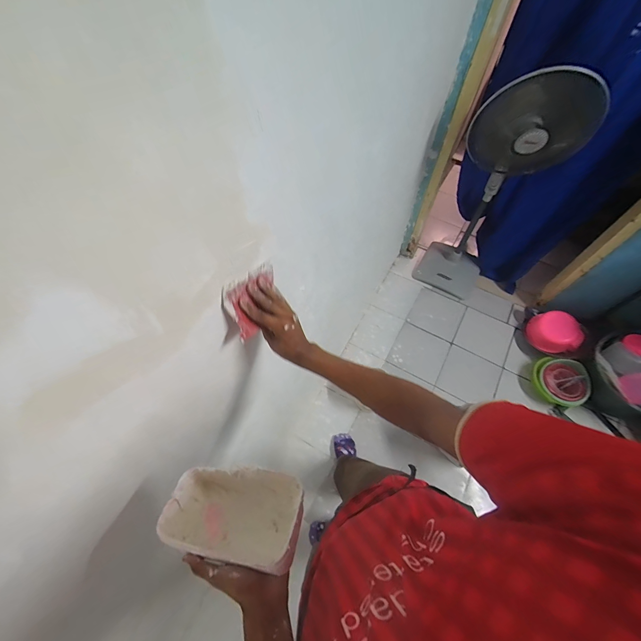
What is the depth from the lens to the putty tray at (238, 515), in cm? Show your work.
Opposite edges: (167, 502), (299, 531)
Physical size parallel to the image plane ≈ 19.8 cm
Size in pixels = √((299 − 167)² + (531 − 502)²) = 135 px
Focal length ≈ 310 px
Distance = focal length × physical size / size in pixels = 310 × 19.8 / 135 = 45.5 cm
